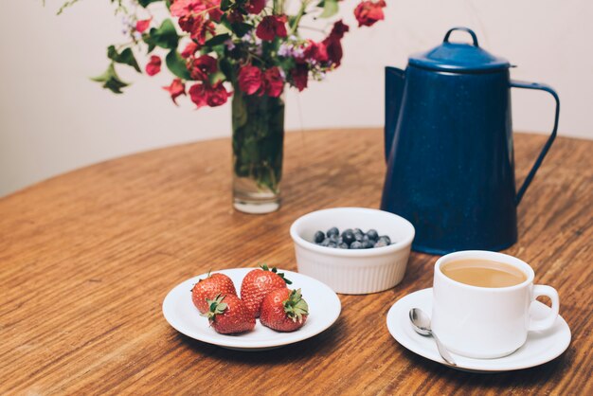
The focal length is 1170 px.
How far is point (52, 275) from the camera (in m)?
1.133
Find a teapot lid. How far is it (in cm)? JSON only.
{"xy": [458, 57], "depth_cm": 114.0}
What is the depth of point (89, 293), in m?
1.093
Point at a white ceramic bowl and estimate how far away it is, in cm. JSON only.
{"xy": [353, 260], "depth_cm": 107.5}
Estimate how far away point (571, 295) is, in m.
1.090
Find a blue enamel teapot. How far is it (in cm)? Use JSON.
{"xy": [455, 147], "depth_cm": 114.9}
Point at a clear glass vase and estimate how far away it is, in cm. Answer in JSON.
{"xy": [257, 152], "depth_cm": 126.4}
